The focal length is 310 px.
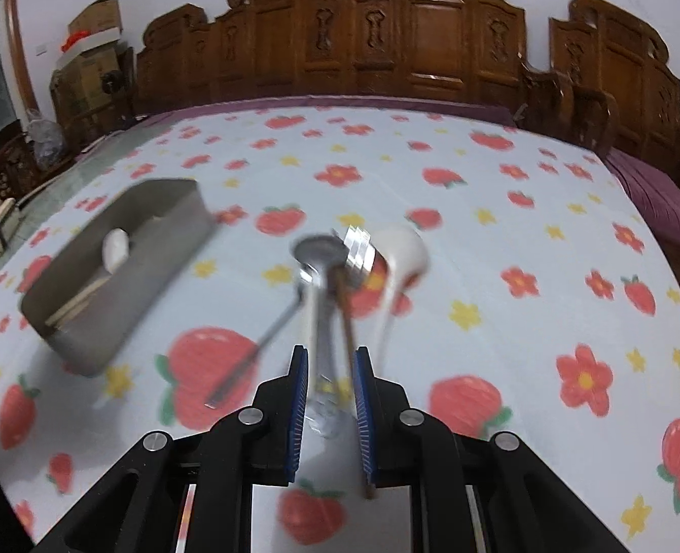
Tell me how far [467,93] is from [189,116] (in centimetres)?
120.2

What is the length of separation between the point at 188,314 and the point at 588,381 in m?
0.306

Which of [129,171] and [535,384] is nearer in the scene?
[535,384]

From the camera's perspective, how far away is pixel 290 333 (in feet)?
0.689

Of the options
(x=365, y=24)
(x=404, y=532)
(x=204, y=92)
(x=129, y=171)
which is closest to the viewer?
(x=404, y=532)

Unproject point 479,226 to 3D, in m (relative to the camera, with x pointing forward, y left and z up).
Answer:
(0.281, -0.137, 0.049)

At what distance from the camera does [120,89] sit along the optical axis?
1260mm

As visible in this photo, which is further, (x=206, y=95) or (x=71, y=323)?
(x=206, y=95)

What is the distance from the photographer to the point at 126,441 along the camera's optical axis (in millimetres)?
150

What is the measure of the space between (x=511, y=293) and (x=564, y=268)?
0.076 metres

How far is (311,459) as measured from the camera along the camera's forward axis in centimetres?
14.9

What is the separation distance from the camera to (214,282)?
0.250 meters

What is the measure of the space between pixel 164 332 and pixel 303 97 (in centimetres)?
118.9

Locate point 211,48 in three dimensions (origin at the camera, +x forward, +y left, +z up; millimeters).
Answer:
(1173, 639, 1163)

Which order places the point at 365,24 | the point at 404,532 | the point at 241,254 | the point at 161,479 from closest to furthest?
the point at 161,479
the point at 404,532
the point at 241,254
the point at 365,24

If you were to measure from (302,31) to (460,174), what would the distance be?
1.180 meters

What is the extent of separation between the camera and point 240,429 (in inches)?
2.76

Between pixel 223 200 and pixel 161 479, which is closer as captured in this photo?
pixel 161 479

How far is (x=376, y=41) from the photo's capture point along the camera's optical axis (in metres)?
0.973

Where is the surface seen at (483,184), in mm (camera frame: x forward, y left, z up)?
(338, -174, 110)

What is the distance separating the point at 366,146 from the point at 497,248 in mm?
256

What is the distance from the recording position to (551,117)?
1.765 ft

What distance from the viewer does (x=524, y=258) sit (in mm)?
247
